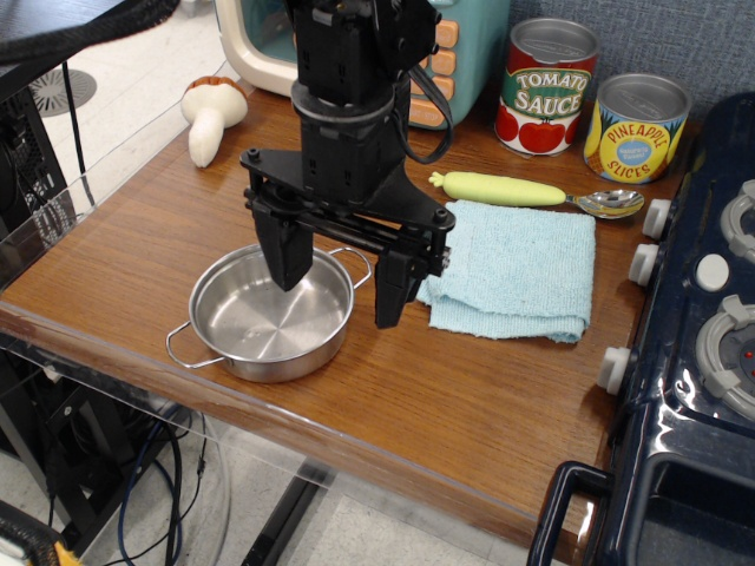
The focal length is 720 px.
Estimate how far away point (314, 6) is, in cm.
25.1
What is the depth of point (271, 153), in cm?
32.2
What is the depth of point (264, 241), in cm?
33.3
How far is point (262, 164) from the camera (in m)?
0.316
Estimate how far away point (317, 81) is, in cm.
26.6
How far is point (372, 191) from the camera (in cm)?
30.1
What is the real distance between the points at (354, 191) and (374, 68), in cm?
5.2
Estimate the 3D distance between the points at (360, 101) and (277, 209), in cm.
7.9
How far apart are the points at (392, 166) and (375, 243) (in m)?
0.034
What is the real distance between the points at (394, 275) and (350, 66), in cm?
9.3
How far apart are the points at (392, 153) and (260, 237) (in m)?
0.074
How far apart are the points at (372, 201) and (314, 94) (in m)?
0.052
